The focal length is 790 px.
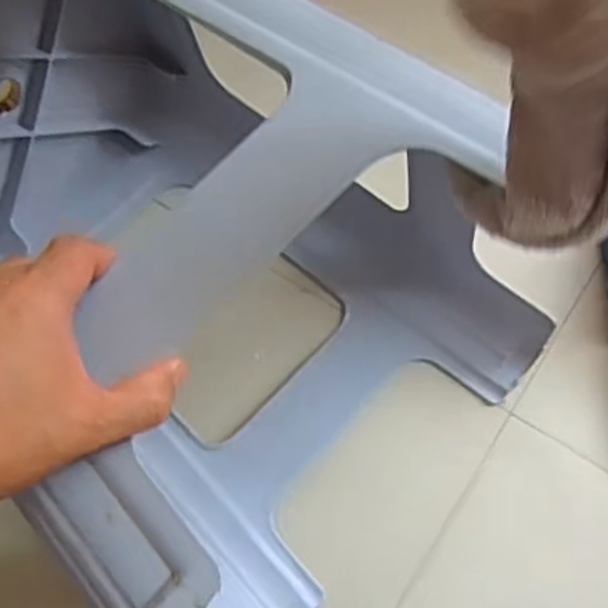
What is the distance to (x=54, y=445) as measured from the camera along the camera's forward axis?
347mm

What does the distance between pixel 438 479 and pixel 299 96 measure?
16.36 inches

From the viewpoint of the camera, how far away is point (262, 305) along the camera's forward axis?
0.77 metres

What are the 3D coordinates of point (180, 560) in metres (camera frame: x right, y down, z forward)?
(-0.053, 0.114, 0.351)

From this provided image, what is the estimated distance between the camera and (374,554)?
28.36 inches

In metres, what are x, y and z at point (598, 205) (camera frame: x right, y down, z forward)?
(0.141, -0.046, 0.367)

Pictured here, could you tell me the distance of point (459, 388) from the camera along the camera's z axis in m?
0.73

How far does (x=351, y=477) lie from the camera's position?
0.74m

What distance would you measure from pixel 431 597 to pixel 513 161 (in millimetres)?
473

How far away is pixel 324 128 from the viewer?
0.43 metres

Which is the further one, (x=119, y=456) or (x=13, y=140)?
(x=13, y=140)

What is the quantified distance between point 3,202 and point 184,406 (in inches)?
10.67

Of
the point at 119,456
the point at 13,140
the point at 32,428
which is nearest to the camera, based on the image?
the point at 32,428

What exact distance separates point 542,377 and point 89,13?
1.718 feet

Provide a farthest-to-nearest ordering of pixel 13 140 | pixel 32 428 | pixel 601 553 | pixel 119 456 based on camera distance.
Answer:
pixel 13 140, pixel 601 553, pixel 119 456, pixel 32 428

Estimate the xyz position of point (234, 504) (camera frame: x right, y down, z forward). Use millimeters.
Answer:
(-60, 182, 713)

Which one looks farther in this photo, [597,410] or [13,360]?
[597,410]

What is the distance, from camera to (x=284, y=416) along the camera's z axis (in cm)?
75.4

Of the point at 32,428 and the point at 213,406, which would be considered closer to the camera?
the point at 32,428

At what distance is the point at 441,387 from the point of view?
73.9cm

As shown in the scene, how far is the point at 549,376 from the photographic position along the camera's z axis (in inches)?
28.82

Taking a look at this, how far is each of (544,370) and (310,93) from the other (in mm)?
407

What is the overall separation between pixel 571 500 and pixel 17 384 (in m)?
0.54
